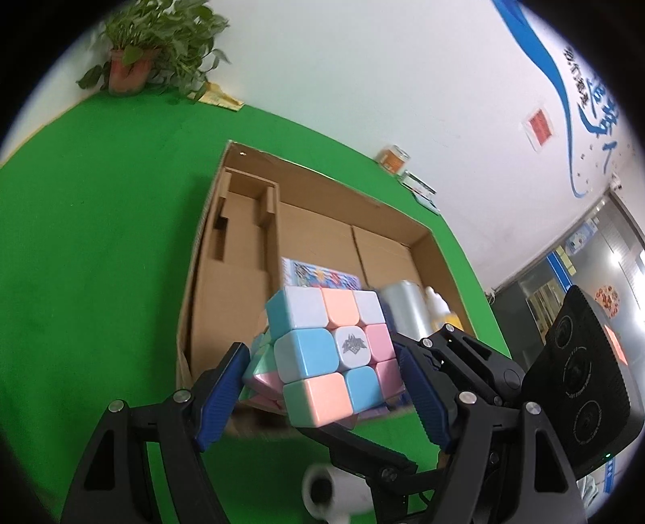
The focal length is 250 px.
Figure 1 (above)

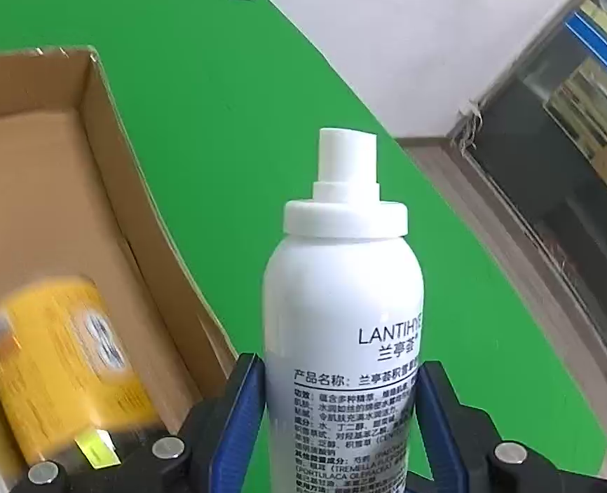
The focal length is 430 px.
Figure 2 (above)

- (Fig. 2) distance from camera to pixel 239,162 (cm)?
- ~50.1 cm
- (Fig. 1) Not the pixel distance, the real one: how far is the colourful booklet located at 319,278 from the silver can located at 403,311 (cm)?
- ~11.3 cm
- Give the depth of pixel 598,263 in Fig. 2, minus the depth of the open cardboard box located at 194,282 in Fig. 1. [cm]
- 178.5 cm
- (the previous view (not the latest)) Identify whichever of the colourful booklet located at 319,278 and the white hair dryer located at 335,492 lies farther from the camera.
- the colourful booklet
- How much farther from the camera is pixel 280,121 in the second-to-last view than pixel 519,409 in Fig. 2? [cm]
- 21.6 cm
